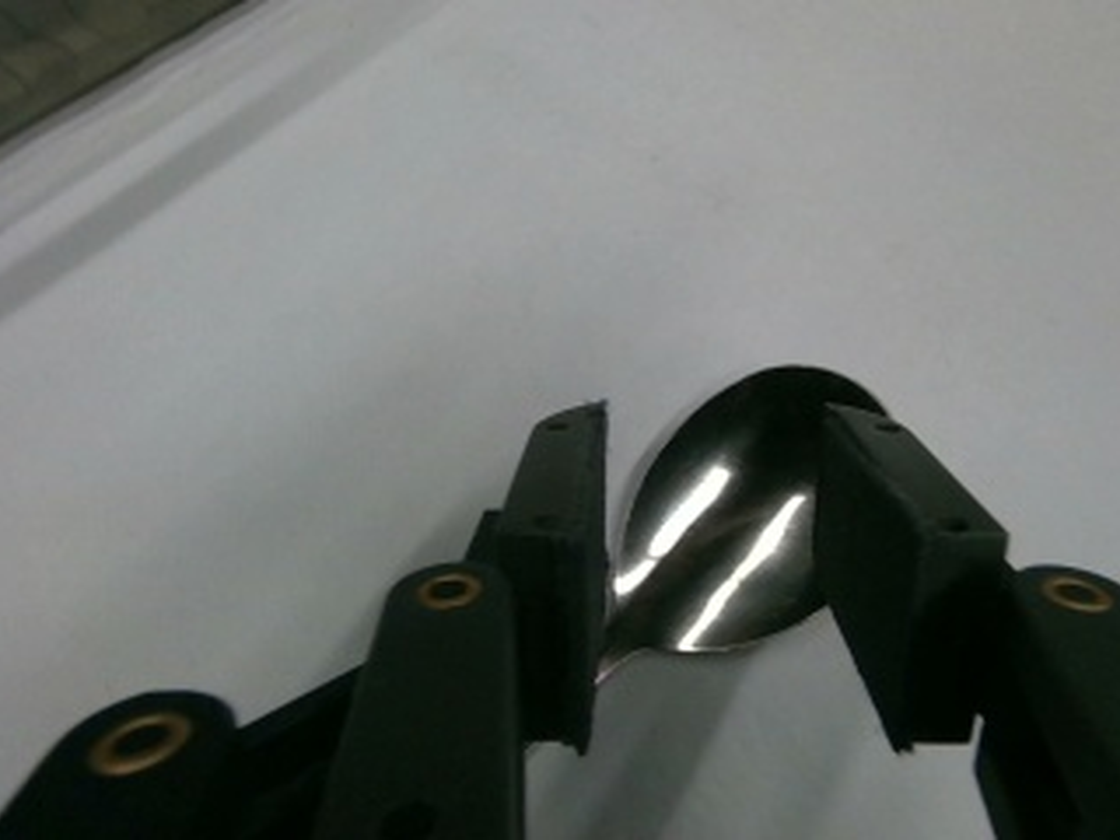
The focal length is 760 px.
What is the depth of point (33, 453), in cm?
12.6
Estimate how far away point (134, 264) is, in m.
0.14
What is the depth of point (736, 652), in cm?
12.2
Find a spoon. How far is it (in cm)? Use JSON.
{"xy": [712, 582], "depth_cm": 11.1}
